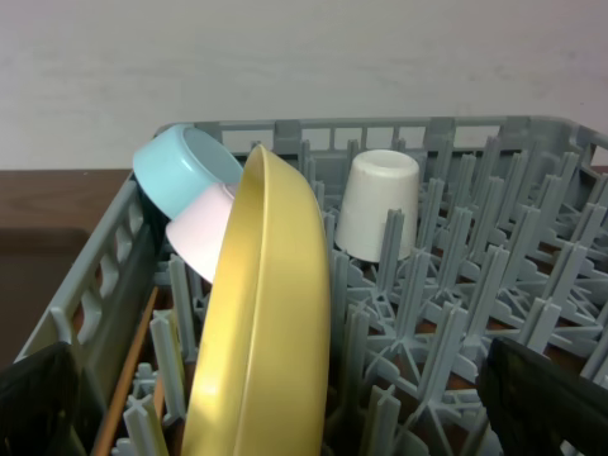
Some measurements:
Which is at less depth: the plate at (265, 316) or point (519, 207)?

The plate at (265, 316)

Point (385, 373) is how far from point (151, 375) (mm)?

Approx. 158 mm

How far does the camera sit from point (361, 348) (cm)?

Approx. 23.3 cm

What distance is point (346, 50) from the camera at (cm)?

Approx. 54.5 cm

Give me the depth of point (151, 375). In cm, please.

Approx. 26.9 cm

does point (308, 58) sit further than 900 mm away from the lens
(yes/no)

No

